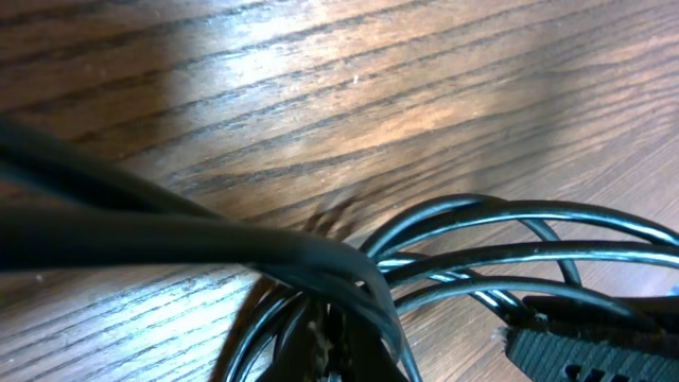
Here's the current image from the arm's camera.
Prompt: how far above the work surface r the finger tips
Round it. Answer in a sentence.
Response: The tips are 0.02 metres up.

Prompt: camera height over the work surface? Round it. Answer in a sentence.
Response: The camera is at 0.08 metres.

